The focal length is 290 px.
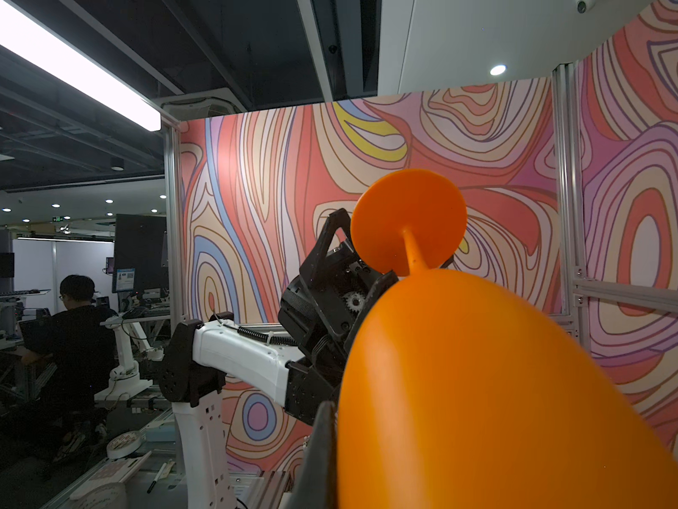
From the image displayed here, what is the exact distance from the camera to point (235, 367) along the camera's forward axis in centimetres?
38.6

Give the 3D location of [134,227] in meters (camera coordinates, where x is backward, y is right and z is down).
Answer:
(-0.823, -0.598, -0.073)

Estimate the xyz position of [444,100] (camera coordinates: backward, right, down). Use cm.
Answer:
(-73.9, 27.2, -37.2)

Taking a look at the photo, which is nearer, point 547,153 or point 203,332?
point 203,332

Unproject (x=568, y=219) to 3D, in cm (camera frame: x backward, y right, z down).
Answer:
(-69.6, 55.4, -7.9)

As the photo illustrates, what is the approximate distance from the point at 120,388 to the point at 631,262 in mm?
1687

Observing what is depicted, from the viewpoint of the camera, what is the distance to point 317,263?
0.835ft

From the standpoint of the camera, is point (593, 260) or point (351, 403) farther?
point (593, 260)

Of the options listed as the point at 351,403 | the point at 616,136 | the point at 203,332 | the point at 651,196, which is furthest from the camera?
the point at 616,136

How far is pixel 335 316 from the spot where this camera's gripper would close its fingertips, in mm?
149

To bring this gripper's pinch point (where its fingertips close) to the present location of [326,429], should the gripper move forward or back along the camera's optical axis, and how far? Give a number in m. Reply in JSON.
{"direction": "back", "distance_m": 0.017}

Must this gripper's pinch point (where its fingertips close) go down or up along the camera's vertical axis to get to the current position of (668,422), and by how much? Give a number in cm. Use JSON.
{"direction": "down", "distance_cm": 22.8}

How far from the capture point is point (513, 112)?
2.375 ft

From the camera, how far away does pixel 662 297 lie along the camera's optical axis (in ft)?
1.628

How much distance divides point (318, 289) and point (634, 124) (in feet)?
2.328

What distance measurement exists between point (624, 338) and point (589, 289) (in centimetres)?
10.4

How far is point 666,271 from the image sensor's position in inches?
20.03

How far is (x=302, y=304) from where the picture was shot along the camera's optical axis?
25.5 cm

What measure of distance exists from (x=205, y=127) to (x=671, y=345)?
1110 mm

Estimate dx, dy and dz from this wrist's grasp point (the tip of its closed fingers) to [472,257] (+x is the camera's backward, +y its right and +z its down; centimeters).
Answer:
(-63.7, 34.2, -4.2)

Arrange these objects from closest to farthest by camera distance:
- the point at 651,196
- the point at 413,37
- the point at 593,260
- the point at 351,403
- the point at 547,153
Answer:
the point at 351,403
the point at 651,196
the point at 593,260
the point at 547,153
the point at 413,37

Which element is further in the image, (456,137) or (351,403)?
(456,137)

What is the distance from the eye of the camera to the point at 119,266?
0.828 metres

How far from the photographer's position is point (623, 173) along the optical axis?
0.582 metres

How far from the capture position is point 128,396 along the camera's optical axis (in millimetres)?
1152

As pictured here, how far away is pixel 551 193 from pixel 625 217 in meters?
0.158

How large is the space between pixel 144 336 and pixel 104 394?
246 mm
